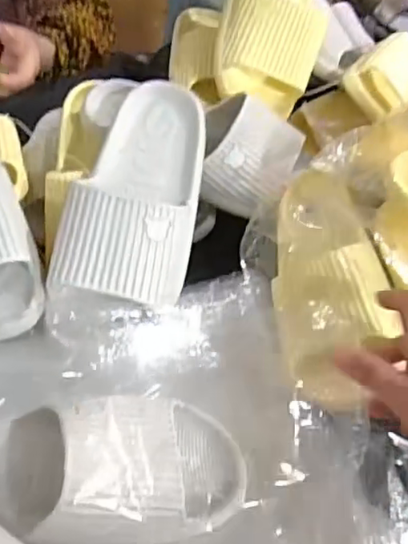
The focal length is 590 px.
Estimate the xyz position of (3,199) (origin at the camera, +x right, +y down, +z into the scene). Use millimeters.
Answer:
(-170, -61, 520)

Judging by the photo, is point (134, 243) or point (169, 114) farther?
point (169, 114)

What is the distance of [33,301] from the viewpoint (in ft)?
1.66

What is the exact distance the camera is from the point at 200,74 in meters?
0.69

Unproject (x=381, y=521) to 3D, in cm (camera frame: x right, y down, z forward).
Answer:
(12.5, 17.5, 39.9)

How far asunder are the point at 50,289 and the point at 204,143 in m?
0.20

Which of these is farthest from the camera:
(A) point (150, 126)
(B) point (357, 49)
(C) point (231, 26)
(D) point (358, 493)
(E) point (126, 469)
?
(B) point (357, 49)

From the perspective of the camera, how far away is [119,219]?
1.648 ft

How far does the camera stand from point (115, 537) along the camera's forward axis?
1.170ft

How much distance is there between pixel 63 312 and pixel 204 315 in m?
0.12

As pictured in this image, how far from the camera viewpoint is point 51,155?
66.2 centimetres

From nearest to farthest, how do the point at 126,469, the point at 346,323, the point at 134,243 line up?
the point at 126,469, the point at 346,323, the point at 134,243

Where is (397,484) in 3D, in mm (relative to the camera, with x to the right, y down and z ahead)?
(142, 156, 419)

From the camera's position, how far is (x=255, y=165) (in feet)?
1.94

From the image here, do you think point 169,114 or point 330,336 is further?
point 169,114

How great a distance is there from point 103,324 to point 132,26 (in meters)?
2.01

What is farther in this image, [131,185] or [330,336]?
[131,185]

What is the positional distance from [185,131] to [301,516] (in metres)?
0.36

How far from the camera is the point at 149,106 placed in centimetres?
58.0

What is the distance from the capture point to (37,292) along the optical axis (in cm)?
51.1

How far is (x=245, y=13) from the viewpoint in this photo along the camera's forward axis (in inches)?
24.94

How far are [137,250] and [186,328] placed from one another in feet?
0.26

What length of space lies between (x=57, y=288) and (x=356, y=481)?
0.29 m
